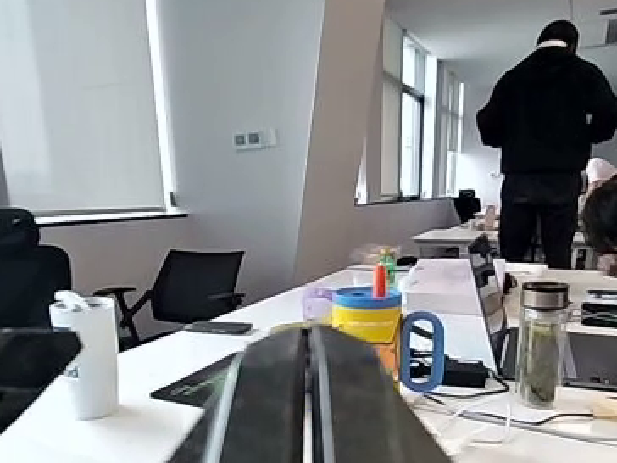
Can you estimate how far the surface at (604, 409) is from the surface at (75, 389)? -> approx. 28.5 inches
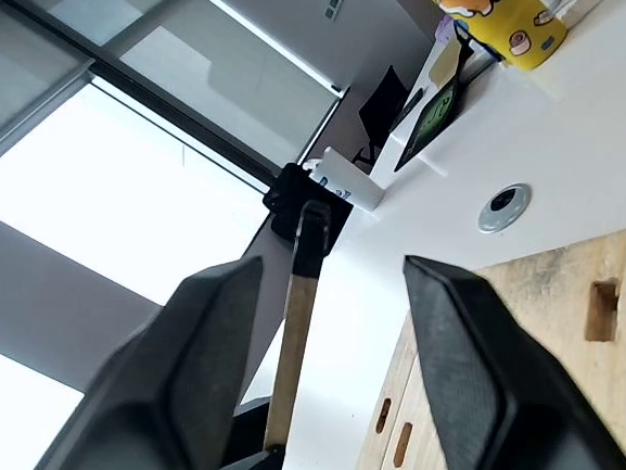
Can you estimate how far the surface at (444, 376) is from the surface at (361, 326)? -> approx. 15.8 inches
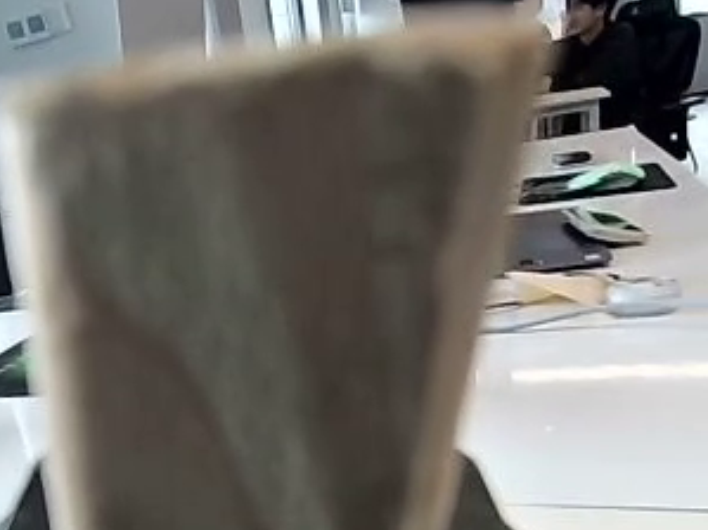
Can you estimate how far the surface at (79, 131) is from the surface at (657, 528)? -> approx. 15.5 inches
